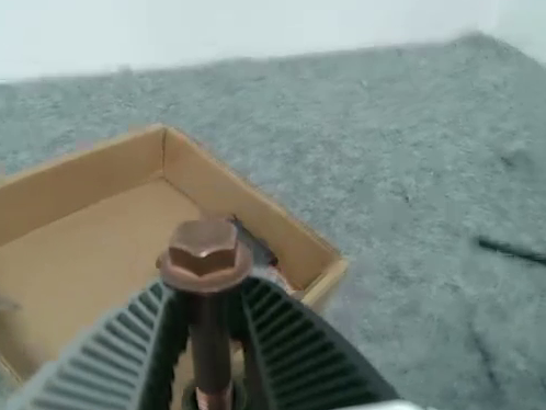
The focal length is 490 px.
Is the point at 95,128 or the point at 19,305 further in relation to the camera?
the point at 95,128

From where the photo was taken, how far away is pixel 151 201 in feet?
0.991

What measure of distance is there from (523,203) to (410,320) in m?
0.155

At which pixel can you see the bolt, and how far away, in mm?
[204, 260], 100 mm

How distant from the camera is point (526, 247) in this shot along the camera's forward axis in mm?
331

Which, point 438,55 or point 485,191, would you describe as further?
point 438,55

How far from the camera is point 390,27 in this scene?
0.560m

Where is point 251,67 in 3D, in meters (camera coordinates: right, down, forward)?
(-0.019, -0.124, 0.447)

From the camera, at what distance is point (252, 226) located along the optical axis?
0.286 m

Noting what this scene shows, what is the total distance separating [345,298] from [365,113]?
0.199 meters

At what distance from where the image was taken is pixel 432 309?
28.0 cm

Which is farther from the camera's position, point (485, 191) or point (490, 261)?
point (485, 191)

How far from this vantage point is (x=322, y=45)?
0.524 m

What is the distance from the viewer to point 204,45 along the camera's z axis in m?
0.454

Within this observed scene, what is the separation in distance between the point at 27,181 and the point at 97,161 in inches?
1.55

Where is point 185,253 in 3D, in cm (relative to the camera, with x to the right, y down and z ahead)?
(-1.8, 1.0, 10.1)

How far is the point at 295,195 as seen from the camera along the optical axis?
0.330 meters
